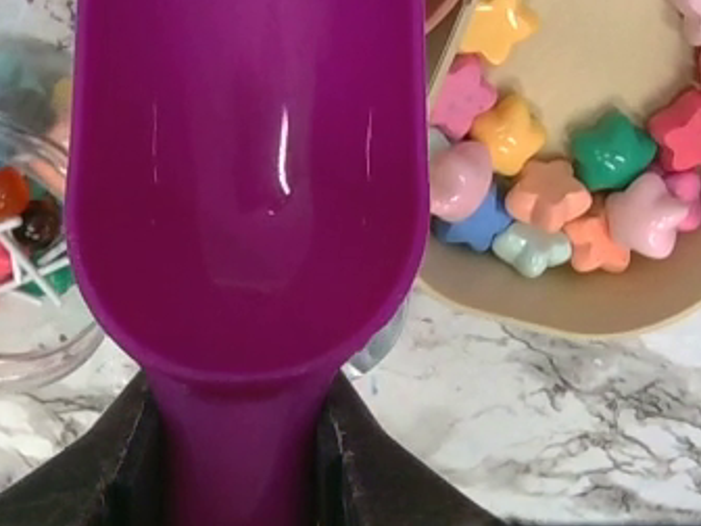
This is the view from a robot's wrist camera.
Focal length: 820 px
The candies near x=614, y=153 sit 23.8 cm from the camera.
The photo places the empty purple scoop near x=249, y=80 at a depth of 15.0 cm.
Measured point to point, pixel x=195, y=389 and pixel x=430, y=38 are 11.4 cm apart.
Pixel x=228, y=176 is at a depth of 14.8 cm.
Seen from the camera, of pixel x=430, y=38 and pixel x=195, y=389 the further one is pixel x=430, y=38.
From the empty purple scoop near x=249, y=80 to the candies near x=614, y=153 it is 12.8 cm.
Taking depth into account, pixel x=551, y=213 and pixel x=409, y=17 are 11.4 cm apart.
Out of pixel x=551, y=213 and pixel x=409, y=17, the one further from the camera is pixel x=551, y=213.
